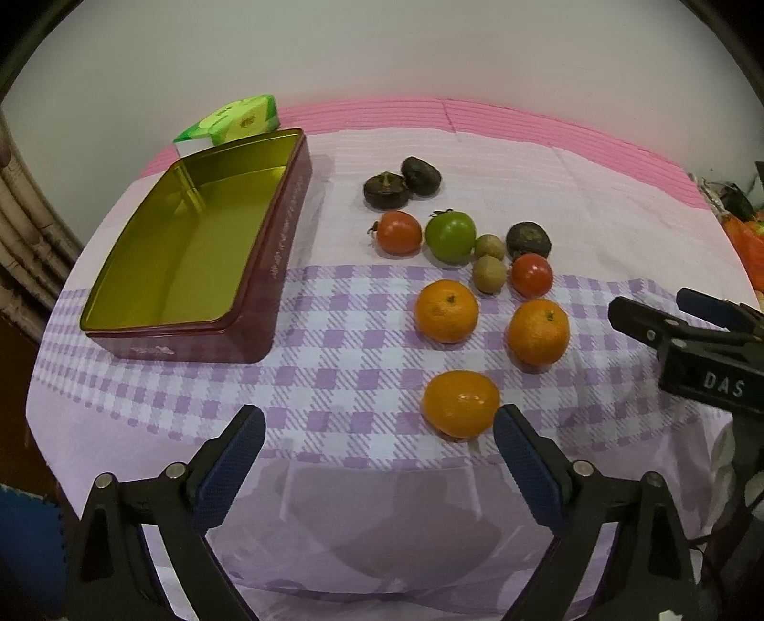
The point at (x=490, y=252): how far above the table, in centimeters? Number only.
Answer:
1.8
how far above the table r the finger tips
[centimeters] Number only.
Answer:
3.3
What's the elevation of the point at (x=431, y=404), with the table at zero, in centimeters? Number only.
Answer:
2.0
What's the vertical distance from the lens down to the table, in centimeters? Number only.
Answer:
16.4
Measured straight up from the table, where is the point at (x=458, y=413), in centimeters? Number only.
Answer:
2.5
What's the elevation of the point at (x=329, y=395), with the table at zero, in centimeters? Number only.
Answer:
0.0
